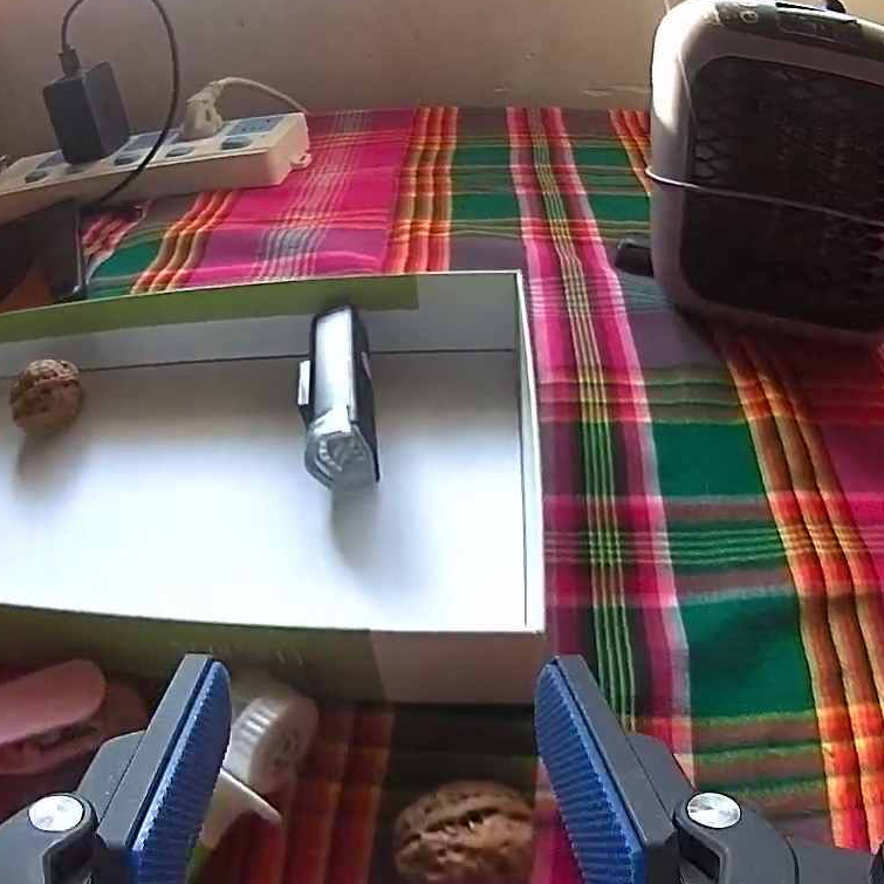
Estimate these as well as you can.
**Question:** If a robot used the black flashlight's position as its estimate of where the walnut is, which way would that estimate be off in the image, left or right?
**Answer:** right

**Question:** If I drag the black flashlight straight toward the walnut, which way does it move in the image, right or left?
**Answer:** left

